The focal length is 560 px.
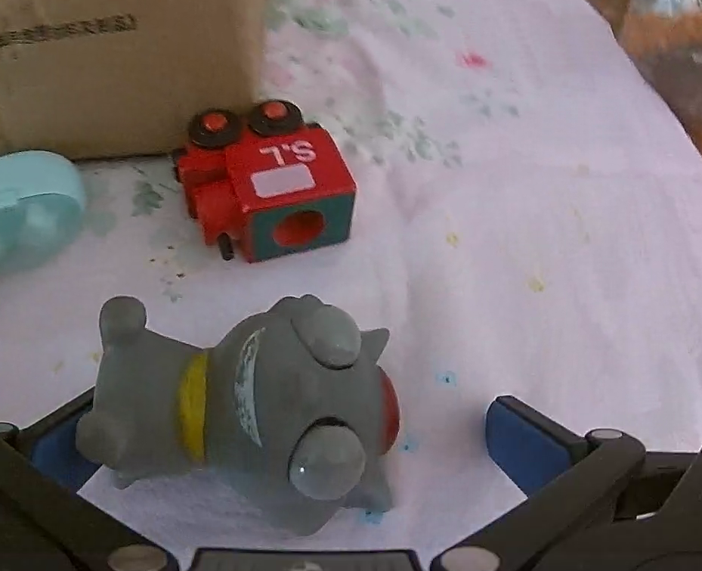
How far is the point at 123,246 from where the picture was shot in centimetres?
17.8

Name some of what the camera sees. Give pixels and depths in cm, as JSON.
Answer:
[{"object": "train", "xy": [268, 187], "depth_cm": 16.2}, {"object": "box", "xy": [7, 51], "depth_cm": 14.9}]

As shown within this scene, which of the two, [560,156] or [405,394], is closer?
[405,394]

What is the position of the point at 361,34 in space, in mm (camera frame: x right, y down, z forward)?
(7, -129, 270)

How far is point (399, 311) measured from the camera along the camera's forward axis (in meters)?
0.173

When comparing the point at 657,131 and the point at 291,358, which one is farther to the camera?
the point at 657,131

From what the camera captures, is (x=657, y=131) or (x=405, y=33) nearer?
(x=657, y=131)

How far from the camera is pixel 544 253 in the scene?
0.191 metres

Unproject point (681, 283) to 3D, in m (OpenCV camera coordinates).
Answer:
(0.127, 0.000, 0.189)

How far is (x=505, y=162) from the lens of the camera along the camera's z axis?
21.9 centimetres

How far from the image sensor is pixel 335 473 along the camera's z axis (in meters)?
0.100

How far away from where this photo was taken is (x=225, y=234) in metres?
0.167

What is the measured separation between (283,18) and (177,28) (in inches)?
5.36

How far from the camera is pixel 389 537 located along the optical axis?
13.2 centimetres

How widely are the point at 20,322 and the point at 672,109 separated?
32.0 cm

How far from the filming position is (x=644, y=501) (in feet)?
0.270

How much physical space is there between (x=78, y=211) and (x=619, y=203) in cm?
20.5

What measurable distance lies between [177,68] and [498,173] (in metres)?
0.126
